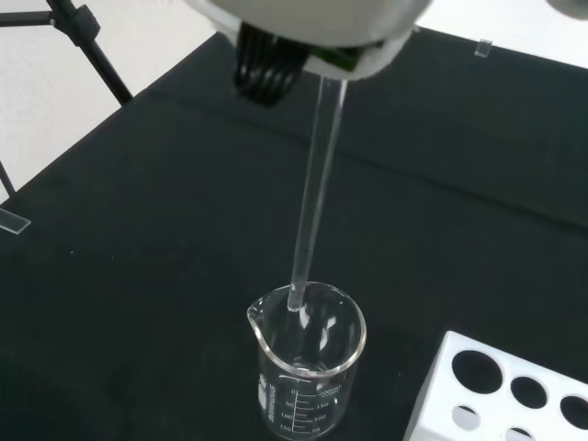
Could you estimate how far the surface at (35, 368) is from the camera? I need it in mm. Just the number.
419
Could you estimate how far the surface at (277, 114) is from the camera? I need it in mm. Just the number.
669
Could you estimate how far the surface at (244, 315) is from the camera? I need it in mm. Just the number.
463
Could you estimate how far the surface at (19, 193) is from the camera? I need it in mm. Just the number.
549
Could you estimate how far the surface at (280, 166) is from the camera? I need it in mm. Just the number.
601
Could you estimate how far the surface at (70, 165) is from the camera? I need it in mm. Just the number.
581
